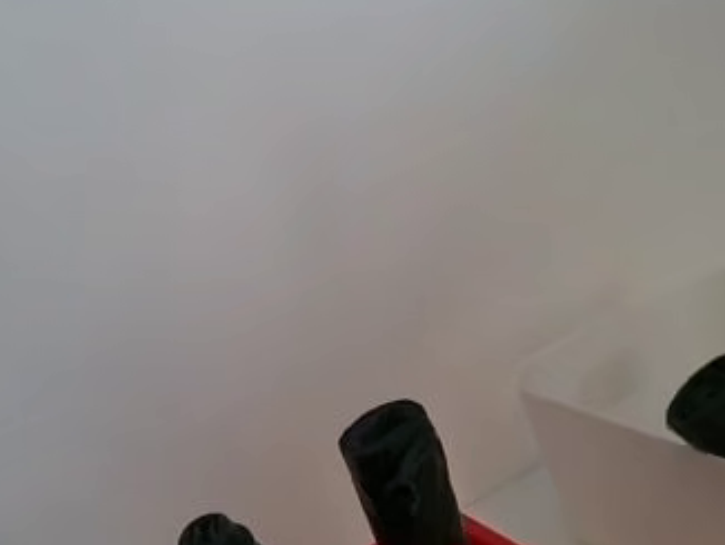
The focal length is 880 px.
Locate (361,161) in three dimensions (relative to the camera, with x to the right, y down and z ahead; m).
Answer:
(-0.001, -0.068, 0.551)

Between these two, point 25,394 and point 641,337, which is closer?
point 25,394

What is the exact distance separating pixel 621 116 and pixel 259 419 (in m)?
0.341

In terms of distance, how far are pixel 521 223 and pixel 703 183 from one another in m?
0.179

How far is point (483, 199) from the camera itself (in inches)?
23.45

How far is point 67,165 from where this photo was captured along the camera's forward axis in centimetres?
47.0

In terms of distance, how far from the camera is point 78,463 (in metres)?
0.482

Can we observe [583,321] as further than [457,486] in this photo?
Yes

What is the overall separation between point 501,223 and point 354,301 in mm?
122

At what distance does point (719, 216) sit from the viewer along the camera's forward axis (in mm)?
701

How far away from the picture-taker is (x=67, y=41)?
46.7 cm

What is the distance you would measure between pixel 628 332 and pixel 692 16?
25.4 centimetres

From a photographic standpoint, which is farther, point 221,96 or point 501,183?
point 501,183

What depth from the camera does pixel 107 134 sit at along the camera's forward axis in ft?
1.571

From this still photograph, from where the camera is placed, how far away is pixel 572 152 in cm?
62.7

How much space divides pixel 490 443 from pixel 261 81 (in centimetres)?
29.5

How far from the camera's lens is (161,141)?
1.615 ft

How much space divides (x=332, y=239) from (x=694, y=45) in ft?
1.086

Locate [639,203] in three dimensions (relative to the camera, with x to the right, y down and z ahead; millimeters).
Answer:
(208, -51, 661)

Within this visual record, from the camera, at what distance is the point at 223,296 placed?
0.516m

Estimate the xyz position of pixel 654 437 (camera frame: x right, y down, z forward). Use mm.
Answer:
(141, 79, 415)

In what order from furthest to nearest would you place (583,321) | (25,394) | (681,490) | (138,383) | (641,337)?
1. (583,321)
2. (641,337)
3. (138,383)
4. (25,394)
5. (681,490)

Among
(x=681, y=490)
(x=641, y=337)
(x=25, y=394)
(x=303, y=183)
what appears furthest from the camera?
(x=641, y=337)
